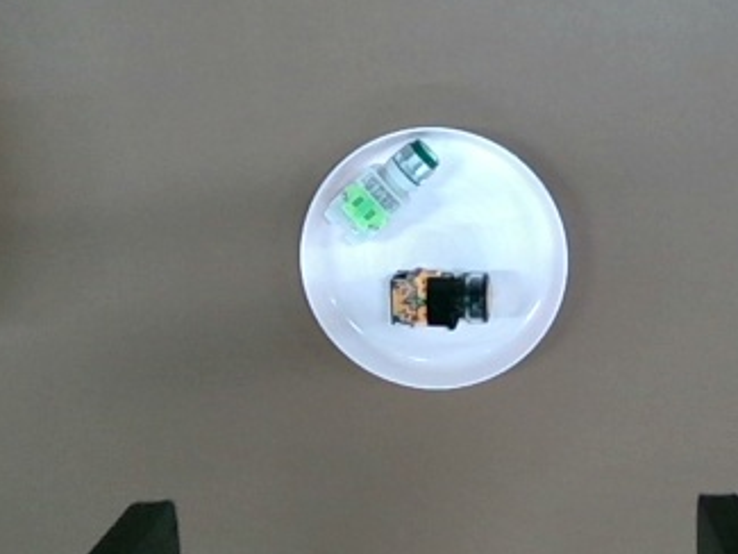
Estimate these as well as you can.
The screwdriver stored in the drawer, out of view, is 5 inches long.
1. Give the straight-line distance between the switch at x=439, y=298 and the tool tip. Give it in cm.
43 cm
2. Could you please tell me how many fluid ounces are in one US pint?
16 fluid ounces
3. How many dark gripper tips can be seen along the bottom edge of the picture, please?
Two
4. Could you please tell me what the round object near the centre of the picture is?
A white plate or shallow bowl
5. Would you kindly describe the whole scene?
A round white dish sits on a plain brownish-grey surface, seen from above. Inside it are two small components that look like push-button switches, one with green and clear parts and the other black and orange. Dark gripper tips show at the bottom corners.
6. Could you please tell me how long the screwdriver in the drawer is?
5 inches
